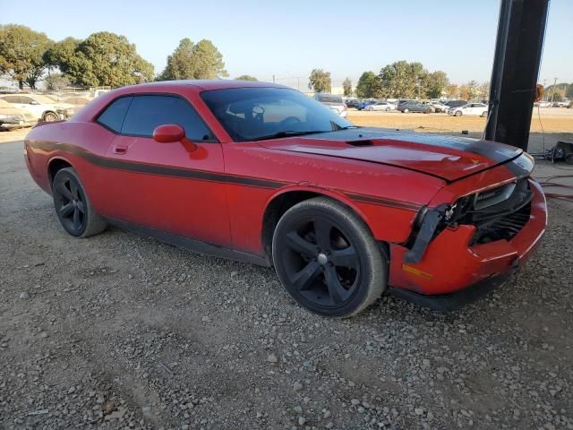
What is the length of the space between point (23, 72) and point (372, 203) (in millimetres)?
66689

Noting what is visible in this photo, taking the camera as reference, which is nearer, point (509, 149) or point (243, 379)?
point (243, 379)

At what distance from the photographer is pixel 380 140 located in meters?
2.84

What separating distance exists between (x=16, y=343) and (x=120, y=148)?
1.66 meters

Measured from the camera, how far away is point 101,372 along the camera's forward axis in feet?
7.28

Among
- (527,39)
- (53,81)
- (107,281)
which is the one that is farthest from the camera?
(53,81)

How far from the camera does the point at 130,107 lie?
12.0 ft

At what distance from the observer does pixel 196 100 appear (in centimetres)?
313

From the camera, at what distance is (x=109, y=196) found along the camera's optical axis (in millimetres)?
3719

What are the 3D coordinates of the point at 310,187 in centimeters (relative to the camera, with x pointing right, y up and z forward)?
(14, 16, 246)

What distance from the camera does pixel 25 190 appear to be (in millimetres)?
6434

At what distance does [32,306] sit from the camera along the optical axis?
9.57 feet

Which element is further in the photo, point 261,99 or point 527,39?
point 527,39

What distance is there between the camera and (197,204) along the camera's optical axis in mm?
3053

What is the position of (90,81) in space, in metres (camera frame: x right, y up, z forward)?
(-25.84, 17.68, 57.06)

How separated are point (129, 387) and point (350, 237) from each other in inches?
53.0

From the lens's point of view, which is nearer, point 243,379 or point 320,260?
point 243,379

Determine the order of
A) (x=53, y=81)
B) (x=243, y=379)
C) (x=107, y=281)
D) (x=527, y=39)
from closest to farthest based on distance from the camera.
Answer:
(x=243, y=379) < (x=107, y=281) < (x=527, y=39) < (x=53, y=81)

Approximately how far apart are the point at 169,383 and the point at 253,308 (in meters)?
0.80

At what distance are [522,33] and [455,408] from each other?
604 cm

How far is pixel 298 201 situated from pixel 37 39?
67100mm

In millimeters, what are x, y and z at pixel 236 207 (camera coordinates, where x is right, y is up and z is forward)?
(-326, 50, 2836)

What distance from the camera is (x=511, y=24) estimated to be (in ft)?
20.0
